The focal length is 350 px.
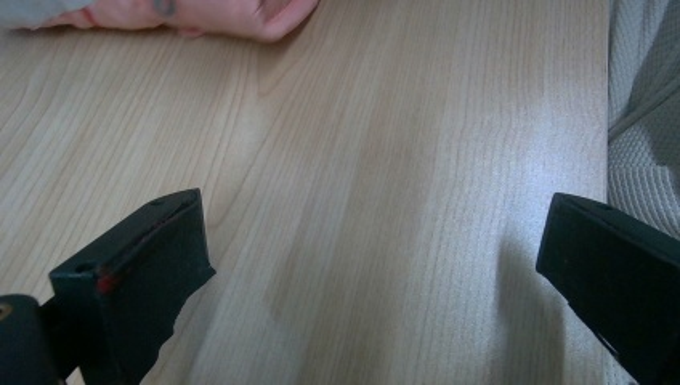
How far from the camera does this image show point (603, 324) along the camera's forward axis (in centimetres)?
7.1

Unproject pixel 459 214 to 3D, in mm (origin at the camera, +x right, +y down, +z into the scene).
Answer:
(39, 7, 114)

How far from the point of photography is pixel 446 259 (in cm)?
11.0

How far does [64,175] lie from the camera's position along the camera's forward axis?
0.490ft

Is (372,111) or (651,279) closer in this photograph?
(651,279)

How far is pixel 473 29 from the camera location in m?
0.141

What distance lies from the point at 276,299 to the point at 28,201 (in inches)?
4.79

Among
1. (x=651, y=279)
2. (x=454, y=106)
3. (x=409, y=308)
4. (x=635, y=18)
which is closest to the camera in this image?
(x=651, y=279)

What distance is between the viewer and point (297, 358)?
4.14 inches

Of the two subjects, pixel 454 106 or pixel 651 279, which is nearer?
pixel 651 279

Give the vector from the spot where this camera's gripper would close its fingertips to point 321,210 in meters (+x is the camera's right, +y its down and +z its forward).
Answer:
(-0.016, -0.001, 0.009)

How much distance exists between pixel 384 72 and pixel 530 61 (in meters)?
0.055

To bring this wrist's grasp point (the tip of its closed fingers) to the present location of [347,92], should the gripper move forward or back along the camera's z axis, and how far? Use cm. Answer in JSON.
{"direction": "forward", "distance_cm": 2.7}

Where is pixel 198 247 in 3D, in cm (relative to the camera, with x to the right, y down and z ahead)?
(-3.6, 1.4, 8.9)

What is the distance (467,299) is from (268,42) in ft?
0.440

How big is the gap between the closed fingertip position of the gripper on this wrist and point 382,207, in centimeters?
0.8

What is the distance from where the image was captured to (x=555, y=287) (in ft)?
0.301

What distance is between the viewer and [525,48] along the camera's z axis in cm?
13.3

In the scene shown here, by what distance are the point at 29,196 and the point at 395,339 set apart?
0.531ft

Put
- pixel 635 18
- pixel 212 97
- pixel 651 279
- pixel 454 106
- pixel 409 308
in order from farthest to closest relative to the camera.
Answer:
pixel 635 18, pixel 212 97, pixel 454 106, pixel 409 308, pixel 651 279

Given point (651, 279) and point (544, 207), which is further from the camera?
point (544, 207)

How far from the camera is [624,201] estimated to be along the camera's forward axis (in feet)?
0.439

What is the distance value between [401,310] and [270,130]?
8.4 centimetres

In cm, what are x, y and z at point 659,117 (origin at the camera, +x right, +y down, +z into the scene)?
(13.8, -3.2, 14.9)

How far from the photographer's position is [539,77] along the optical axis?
0.128 metres

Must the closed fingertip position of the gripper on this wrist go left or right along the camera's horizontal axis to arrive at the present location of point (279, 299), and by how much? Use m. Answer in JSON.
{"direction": "left", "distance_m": 0.029}
